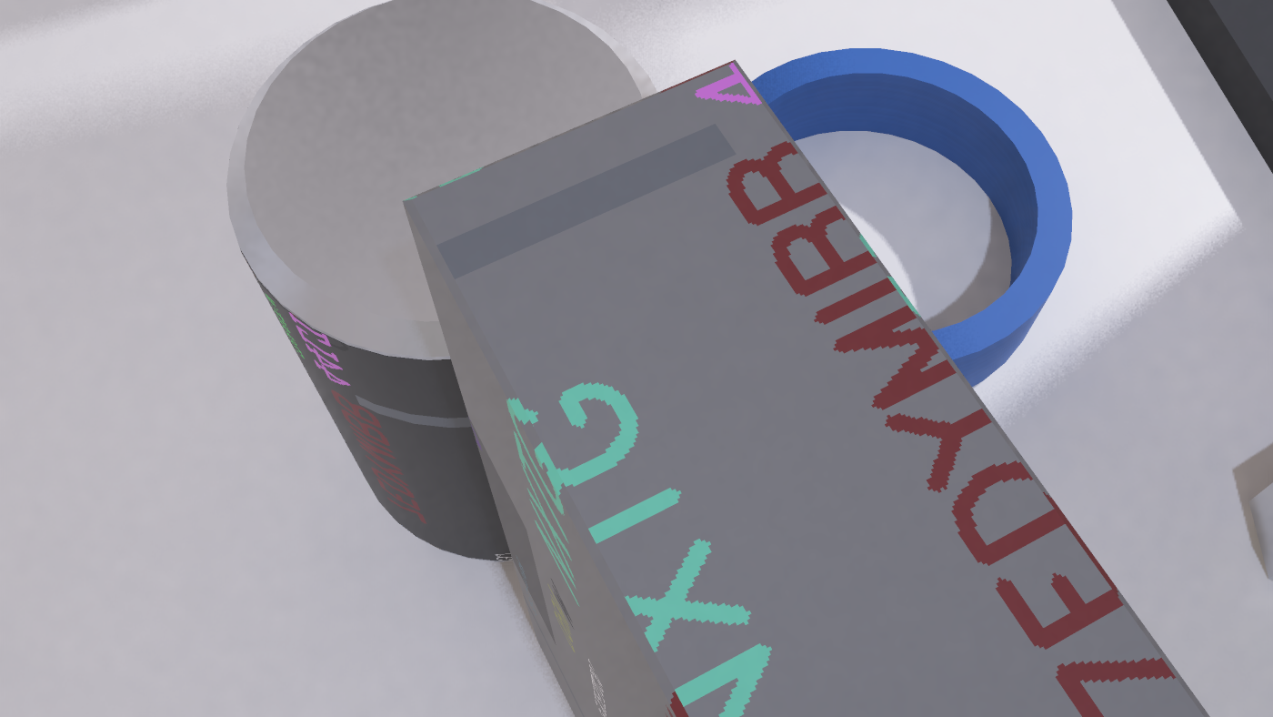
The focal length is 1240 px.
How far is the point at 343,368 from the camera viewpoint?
201mm

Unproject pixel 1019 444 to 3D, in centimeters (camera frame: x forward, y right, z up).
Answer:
(29.6, 9.2, -2.1)

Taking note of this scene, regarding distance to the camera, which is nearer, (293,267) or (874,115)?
(293,267)

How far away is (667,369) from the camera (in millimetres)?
112

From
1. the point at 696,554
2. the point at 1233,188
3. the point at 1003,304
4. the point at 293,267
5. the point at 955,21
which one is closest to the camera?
the point at 696,554

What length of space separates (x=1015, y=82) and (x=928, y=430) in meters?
0.263

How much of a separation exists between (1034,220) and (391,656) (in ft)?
0.598

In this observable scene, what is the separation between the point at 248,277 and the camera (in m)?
0.318

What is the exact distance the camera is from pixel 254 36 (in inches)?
13.95

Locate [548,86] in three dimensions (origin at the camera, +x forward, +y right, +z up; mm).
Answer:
(207, -15, 45)

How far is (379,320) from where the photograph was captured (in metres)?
0.188

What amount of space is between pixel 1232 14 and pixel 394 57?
0.244 metres

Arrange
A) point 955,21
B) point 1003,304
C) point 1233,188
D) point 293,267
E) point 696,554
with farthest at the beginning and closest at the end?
point 955,21 → point 1233,188 → point 1003,304 → point 293,267 → point 696,554

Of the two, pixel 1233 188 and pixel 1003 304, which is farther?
pixel 1233 188

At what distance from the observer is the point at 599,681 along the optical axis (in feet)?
0.516

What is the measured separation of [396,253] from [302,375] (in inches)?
4.87

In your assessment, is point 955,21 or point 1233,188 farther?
point 955,21

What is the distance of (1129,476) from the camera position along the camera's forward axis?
292 mm

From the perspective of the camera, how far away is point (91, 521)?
11.36 inches

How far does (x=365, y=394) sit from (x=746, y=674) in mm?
122

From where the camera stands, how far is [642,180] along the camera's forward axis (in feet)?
0.398

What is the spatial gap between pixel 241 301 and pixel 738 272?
22.7cm

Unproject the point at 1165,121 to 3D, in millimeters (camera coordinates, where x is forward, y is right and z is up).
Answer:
(339, 145, 65)
